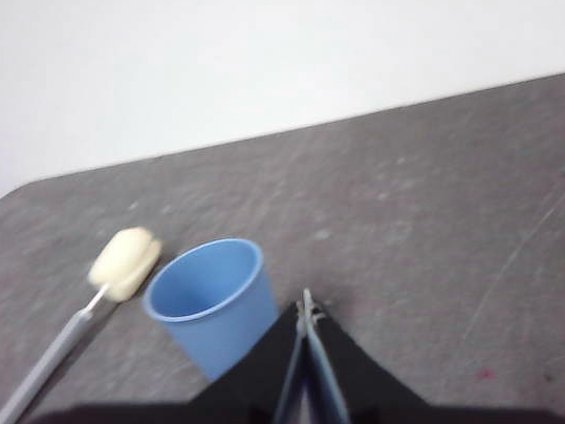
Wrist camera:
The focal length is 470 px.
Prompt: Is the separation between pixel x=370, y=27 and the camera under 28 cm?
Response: nope

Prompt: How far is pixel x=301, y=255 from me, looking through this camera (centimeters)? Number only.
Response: 49.5

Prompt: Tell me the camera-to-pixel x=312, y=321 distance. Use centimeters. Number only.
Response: 11.4

